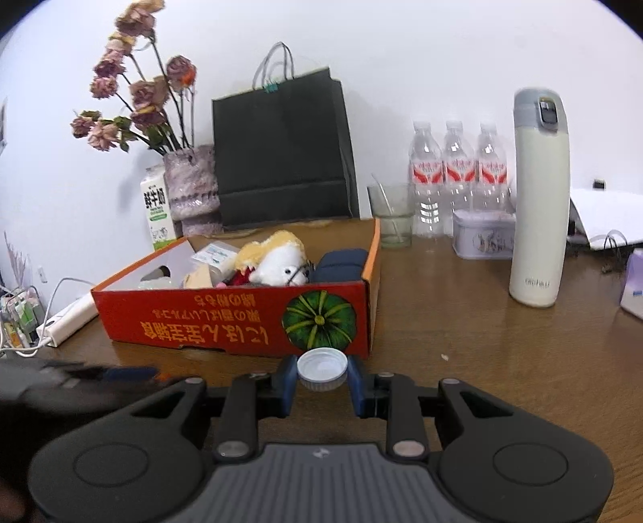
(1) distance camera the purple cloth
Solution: not in the image
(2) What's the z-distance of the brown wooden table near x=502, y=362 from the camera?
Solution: 0.207 metres
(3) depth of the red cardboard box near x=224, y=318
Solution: 0.245 metres
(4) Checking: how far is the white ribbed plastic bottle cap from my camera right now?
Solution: 0.127 metres
